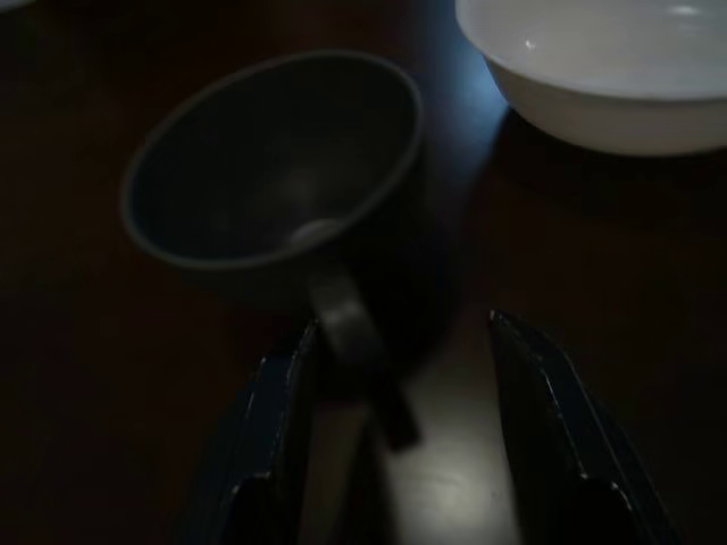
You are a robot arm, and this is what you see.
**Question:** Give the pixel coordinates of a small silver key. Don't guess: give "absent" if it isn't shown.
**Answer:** absent

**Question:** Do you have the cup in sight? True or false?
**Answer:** true

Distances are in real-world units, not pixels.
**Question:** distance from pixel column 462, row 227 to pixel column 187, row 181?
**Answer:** 11.2 cm

